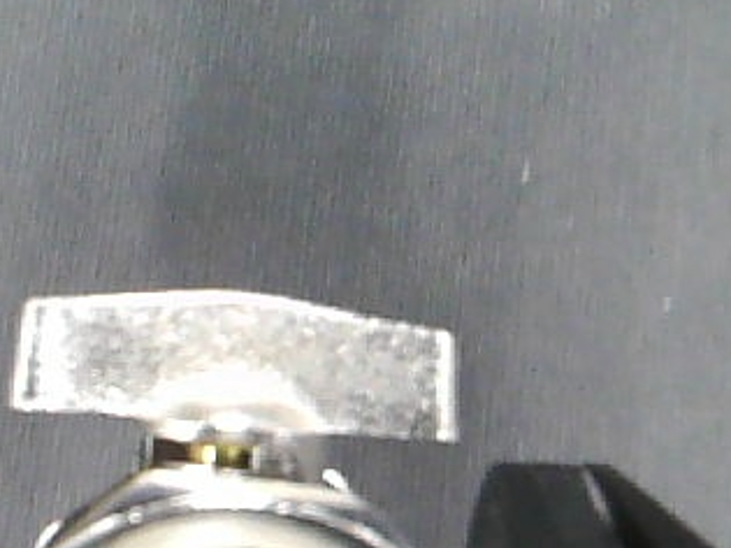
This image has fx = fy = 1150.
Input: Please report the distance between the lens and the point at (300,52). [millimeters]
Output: 298 mm
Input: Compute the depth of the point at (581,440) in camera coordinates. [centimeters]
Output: 29.1 cm
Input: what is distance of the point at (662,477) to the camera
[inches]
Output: 11.5 in
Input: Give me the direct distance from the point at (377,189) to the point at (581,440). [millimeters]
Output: 79 mm
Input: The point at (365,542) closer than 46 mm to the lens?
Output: no
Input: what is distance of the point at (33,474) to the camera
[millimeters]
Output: 270 mm
